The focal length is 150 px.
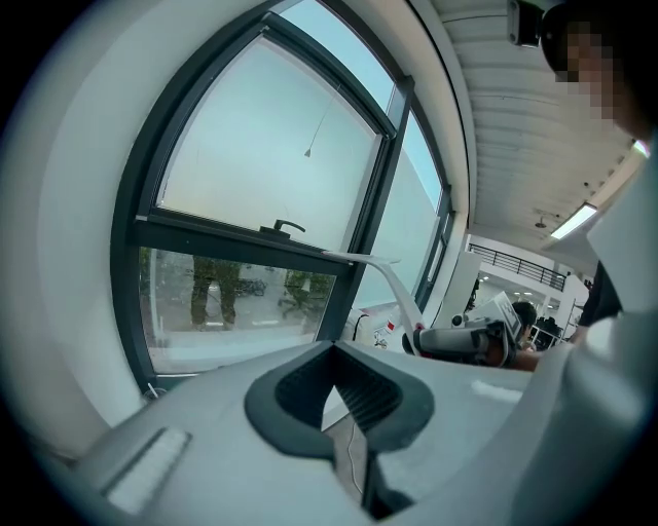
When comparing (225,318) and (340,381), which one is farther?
(225,318)

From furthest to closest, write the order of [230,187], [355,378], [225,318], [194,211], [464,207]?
[464,207]
[225,318]
[230,187]
[194,211]
[355,378]

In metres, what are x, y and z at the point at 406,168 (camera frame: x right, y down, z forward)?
(0.626, -0.805, 1.109)

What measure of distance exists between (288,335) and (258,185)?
30.60 inches

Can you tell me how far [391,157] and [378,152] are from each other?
7.6 centimetres

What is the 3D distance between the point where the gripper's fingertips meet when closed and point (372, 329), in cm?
101.7

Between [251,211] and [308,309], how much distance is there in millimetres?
618

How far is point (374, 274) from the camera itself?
1209 mm

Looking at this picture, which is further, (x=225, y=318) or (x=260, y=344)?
(x=260, y=344)

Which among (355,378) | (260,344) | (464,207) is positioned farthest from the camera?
(464,207)

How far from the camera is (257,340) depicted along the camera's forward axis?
2.337ft

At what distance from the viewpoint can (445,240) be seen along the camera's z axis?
2351 millimetres

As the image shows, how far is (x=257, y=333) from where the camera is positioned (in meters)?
0.704

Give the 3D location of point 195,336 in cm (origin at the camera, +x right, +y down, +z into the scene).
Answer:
(-58.1, 30.8, 50.1)

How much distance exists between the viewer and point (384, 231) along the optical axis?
110.5cm

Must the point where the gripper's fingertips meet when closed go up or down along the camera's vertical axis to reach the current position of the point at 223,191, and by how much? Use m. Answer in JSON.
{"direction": "up", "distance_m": 0.294}

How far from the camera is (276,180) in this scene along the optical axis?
0.522 m

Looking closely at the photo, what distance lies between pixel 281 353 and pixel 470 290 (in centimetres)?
325.1

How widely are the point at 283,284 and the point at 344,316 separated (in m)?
0.411

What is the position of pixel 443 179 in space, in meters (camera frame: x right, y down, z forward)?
(1.572, -1.207, 1.747)

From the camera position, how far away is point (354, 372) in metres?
0.082

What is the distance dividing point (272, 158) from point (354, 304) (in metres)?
1.025

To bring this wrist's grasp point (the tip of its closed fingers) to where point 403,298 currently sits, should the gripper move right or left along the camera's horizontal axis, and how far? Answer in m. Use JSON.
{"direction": "right", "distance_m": 0.083}

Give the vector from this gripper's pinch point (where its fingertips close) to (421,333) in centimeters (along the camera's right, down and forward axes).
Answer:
(8.4, 1.8, 3.0)

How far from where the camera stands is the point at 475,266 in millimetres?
2157

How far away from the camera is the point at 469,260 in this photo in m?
2.246
